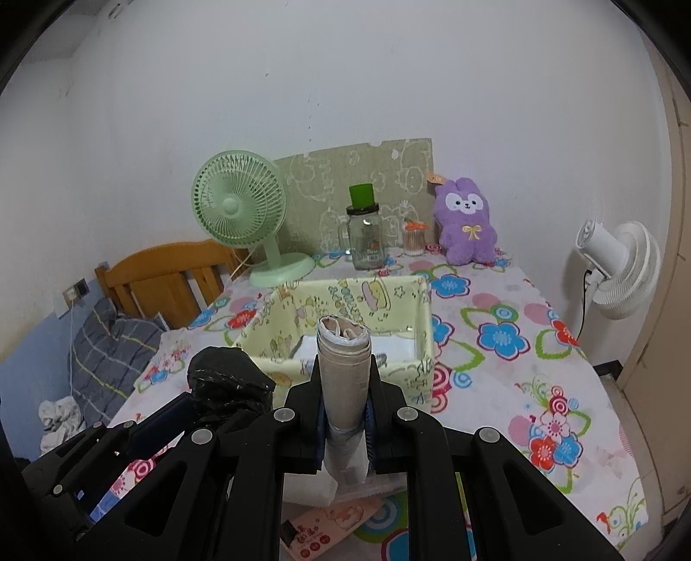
distance camera to the floral cloth at pixel (x=510, y=328)	13.4 in
distance camera to the upright grey roll at pixel (x=343, y=358)	2.9 in
distance camera to the yellow bin at pixel (x=388, y=305)	13.4 in
